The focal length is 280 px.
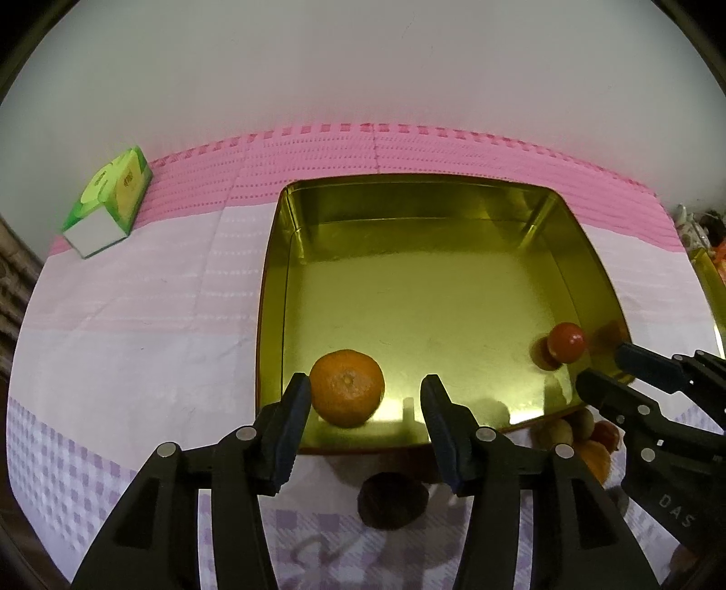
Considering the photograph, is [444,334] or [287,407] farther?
[444,334]

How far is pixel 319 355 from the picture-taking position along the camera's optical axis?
6.91 inches

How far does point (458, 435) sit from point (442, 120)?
0.375 meters

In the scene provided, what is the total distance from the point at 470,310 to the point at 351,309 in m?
0.085

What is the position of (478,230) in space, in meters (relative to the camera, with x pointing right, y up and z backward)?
(0.103, 0.068, -0.225)

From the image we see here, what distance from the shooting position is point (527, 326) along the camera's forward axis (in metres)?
0.185

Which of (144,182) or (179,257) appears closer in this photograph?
(179,257)

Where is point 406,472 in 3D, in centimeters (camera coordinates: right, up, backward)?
(2.6, -9.6, -14.2)

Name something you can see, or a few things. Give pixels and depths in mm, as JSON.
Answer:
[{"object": "dimpled mandarin", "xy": [347, 388], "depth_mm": 135}, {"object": "gold tin", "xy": [454, 191], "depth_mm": 201}]

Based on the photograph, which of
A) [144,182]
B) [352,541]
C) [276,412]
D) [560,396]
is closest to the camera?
[276,412]

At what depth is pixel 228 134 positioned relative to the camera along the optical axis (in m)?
0.306

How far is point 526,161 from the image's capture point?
287 mm

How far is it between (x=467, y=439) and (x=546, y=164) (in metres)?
0.389

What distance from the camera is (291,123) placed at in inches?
12.03

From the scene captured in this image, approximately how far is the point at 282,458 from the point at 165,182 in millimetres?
385

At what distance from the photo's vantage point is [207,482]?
0.062m

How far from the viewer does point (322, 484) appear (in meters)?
0.138

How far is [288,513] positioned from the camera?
0.420ft
